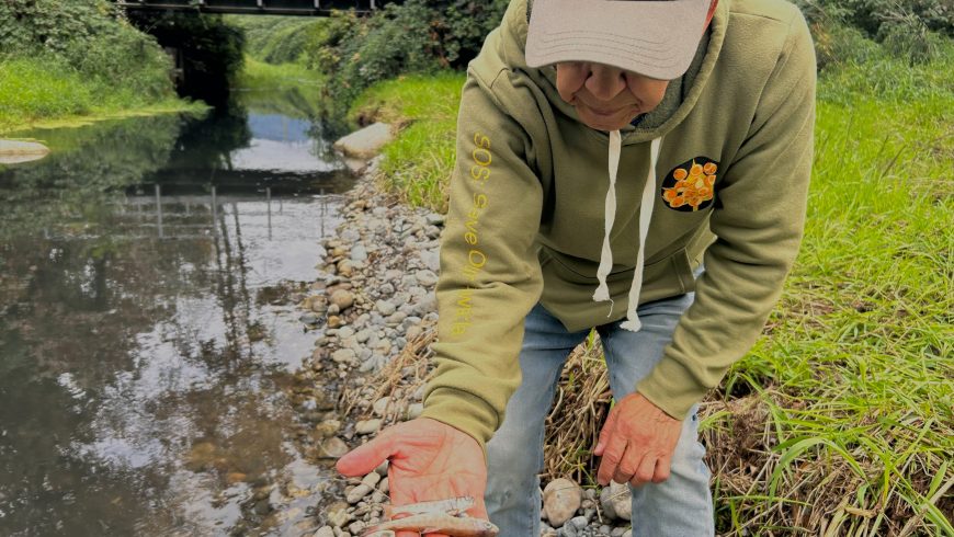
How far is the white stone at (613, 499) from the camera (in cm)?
227.3
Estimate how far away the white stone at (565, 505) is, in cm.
232.4
